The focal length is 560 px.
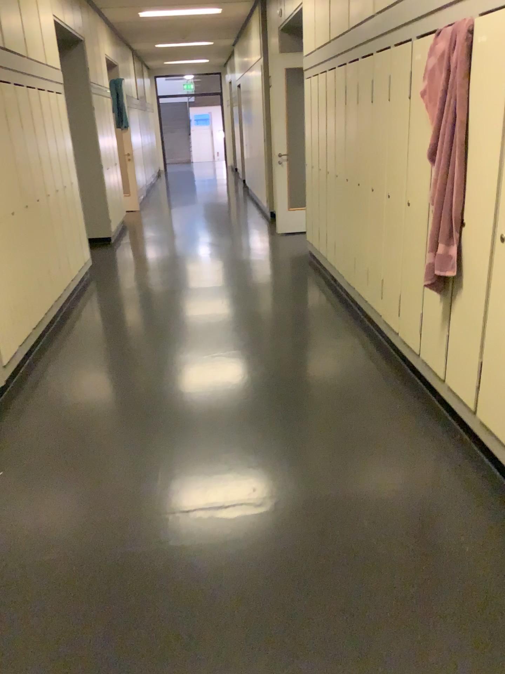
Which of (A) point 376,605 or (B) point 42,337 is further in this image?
(B) point 42,337

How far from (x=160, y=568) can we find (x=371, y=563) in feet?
2.38

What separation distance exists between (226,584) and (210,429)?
102cm

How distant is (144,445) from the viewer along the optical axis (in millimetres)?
2693

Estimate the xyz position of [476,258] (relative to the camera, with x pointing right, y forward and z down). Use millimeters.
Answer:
(915, 2268, -291)

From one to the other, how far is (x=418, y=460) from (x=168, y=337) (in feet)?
6.96

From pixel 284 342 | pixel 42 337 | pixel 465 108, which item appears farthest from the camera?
pixel 42 337

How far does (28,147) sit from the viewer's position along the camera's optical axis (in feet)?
13.1

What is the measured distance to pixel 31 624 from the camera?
1.75 meters

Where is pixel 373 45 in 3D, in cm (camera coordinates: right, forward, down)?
(73, 334, -171)

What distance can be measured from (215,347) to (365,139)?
5.54ft

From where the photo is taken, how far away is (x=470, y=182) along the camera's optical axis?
2271mm

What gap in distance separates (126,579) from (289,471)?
83 cm

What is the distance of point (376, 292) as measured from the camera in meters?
3.68

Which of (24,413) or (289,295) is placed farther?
(289,295)

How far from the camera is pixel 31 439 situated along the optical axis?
283 cm

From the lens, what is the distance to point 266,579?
1.87 metres

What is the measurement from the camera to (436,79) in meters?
2.41

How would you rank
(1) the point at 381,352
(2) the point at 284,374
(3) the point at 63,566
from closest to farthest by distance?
(3) the point at 63,566 < (2) the point at 284,374 < (1) the point at 381,352

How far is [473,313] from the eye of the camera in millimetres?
2322

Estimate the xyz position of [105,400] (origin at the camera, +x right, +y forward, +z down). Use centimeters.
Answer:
(-83, 317, 40)

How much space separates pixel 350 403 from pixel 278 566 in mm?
1241

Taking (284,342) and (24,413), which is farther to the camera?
(284,342)
